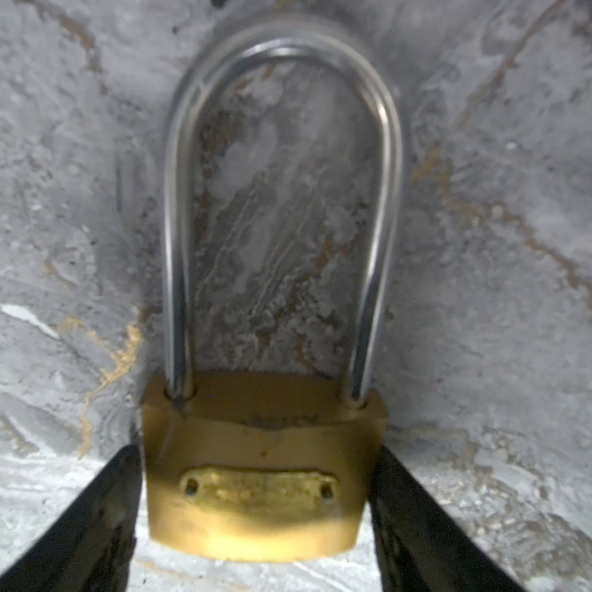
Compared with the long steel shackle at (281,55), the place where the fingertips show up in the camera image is lower.
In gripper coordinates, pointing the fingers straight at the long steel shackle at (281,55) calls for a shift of 0.6 cm right and 9.4 cm up.
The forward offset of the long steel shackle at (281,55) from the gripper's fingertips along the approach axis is 0.9 cm.
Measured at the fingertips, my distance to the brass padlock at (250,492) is 1.7 cm.
